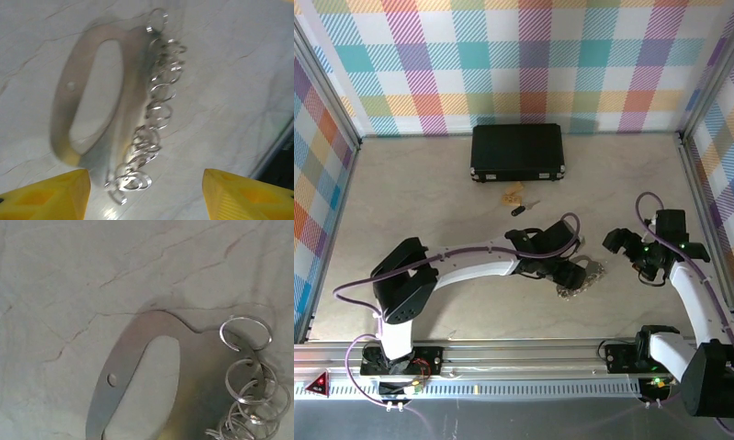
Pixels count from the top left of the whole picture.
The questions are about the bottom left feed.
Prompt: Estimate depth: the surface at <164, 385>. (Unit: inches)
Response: about 8.6 inches

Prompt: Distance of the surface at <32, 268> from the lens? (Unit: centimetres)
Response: about 26.7 centimetres

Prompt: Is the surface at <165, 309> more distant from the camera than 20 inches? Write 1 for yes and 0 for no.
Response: 0

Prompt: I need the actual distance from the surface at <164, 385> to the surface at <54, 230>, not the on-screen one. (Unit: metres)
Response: about 0.113 metres

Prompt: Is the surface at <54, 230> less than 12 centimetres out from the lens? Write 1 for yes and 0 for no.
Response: 0

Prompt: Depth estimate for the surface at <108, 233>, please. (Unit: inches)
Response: about 8.6 inches

